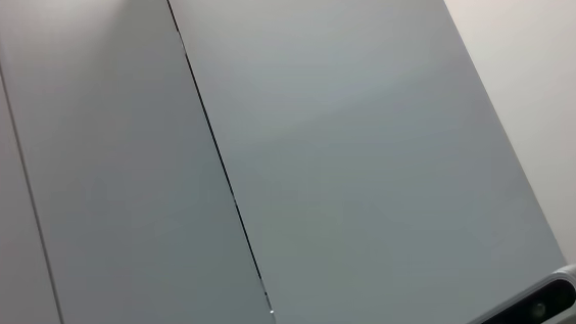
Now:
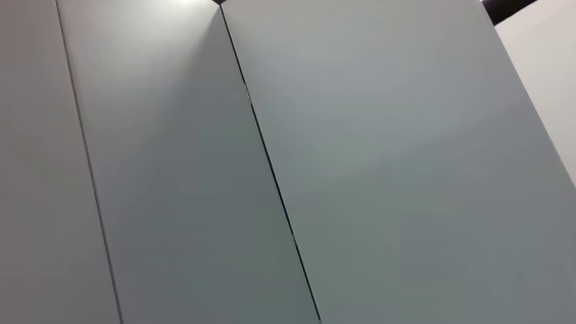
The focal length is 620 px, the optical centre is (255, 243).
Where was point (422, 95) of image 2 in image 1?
[361, 47]
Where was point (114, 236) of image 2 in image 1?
[42, 192]
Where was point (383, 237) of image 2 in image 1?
[323, 193]
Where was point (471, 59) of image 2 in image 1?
[410, 11]
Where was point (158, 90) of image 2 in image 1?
[86, 36]
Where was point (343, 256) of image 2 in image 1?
[283, 212]
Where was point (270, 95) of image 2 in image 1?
[205, 45]
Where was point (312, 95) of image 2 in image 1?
[249, 46]
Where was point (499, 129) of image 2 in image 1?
[437, 82]
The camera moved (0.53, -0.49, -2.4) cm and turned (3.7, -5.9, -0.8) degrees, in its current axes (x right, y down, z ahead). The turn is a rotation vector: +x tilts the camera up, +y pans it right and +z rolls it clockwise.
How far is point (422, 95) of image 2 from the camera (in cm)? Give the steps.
Same point in image 1: (361, 47)
Lens distortion: small
Corrected for the turn = (361, 47) rotated by (-3.7, 5.9, 0.8) degrees = (428, 88)
Parallax in y = 88 - 95 = -7 px, too small to triangulate
Depth ≈ 100.2 cm
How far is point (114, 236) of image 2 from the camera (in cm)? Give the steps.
Same point in image 1: (42, 192)
Lens distortion: small
Corrected for the turn = (42, 192) rotated by (-3.7, 5.9, 0.8) degrees = (112, 231)
Parallax in y = 231 - 236 = -5 px, too small to triangulate
Depth ≈ 69.2 cm
